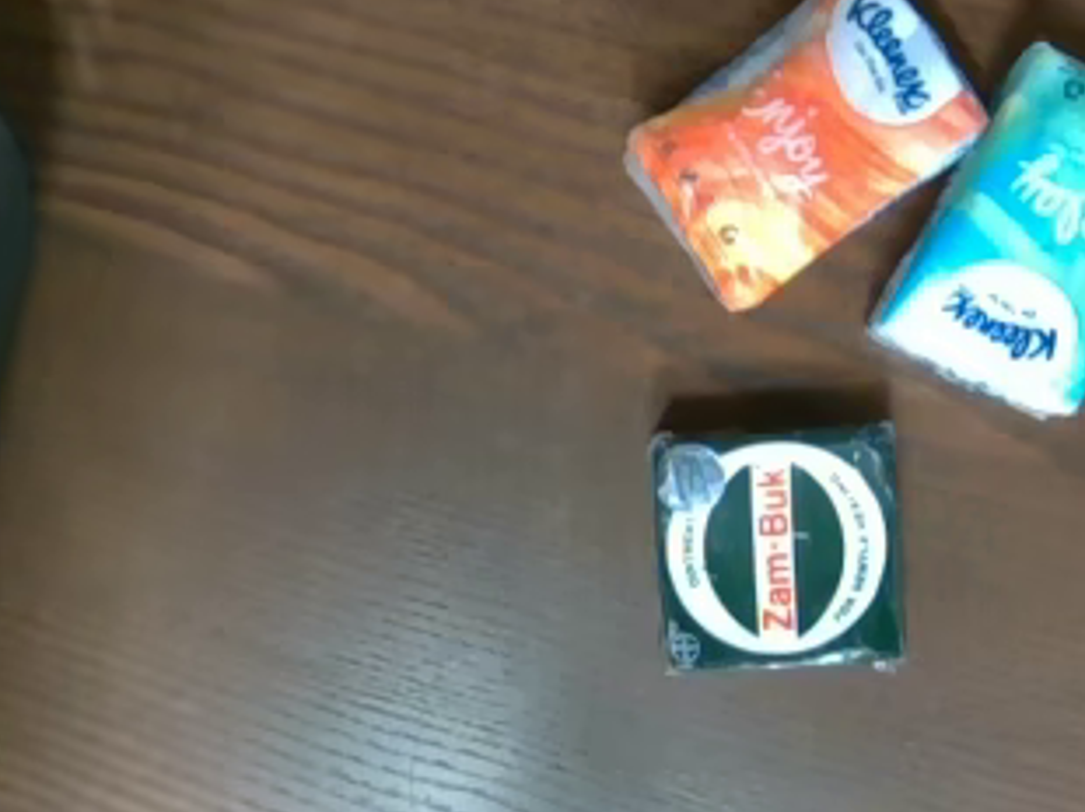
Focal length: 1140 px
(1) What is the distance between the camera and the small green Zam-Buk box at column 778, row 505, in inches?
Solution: Roughly 11.5 inches from the viewpoint.
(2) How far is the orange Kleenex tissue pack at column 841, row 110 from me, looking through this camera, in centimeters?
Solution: Estimated at 27.0 centimeters.
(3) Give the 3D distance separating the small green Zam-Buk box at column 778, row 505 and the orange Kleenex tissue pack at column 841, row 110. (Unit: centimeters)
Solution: About 9.6 centimeters apart.
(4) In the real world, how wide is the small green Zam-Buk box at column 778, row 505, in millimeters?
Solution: Maybe 60 millimeters.
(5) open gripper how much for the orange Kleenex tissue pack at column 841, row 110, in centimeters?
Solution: Roughly 4.9 centimeters.
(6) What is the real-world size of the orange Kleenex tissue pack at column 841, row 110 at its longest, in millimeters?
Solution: I make the orange Kleenex tissue pack at column 841, row 110 about 75 millimeters.
